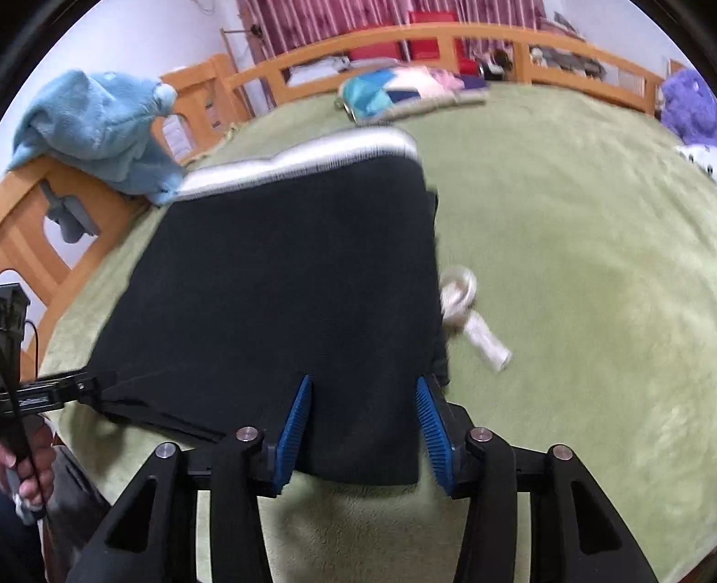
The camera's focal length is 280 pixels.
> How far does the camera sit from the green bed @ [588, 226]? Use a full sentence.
The distance from the camera to the green bed @ [588, 226] is 20.7 cm.
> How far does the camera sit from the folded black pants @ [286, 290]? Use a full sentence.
The distance from the camera to the folded black pants @ [286, 290] is 16.4 cm.
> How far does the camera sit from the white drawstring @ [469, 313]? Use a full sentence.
The distance from the camera to the white drawstring @ [469, 313] is 17.3 cm.
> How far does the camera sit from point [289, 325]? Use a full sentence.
The distance from the camera to point [289, 325] is 15.0 cm.
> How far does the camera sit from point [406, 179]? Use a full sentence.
The distance from the camera to point [406, 179] is 18.5 cm.
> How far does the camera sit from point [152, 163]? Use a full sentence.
The distance from the camera to point [152, 163] is 55.7 cm.
